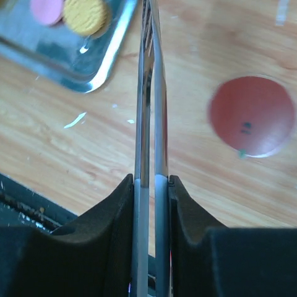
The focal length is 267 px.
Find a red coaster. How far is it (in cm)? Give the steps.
Location: (252, 115)
Edge pixels: (216, 91), (289, 136)
Apparent size = √((289 − 216)² + (136 − 91)²) = 86 px
Physical size ≈ 8.6 cm
Depth = focal length × physical size ÷ apparent size = 267 × 8.6 ÷ 86 = 26.7 cm
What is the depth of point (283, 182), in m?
0.268
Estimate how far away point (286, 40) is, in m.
0.253
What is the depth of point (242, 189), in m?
0.279
